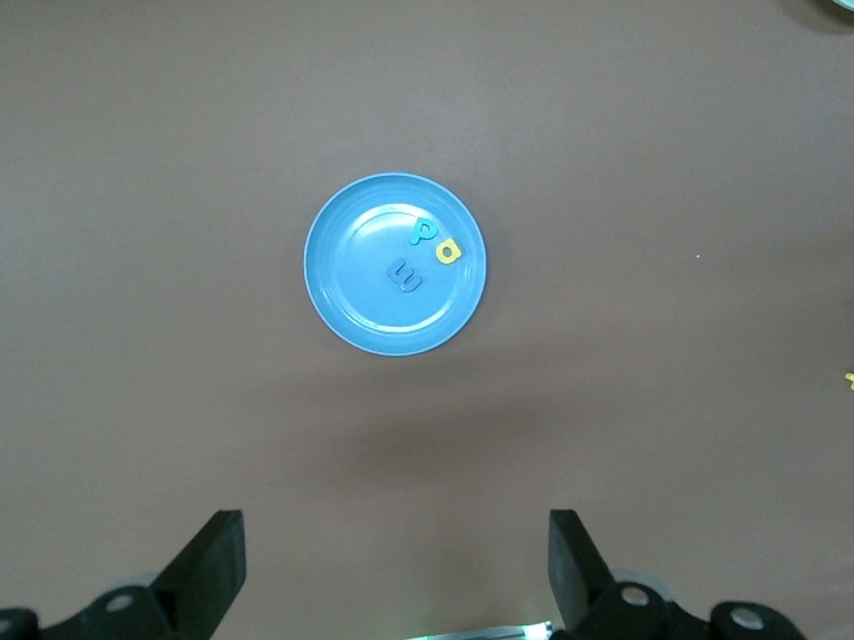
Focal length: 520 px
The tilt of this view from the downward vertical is 9°.
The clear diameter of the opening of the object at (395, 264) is 19cm.
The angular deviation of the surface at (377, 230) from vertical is 89°.
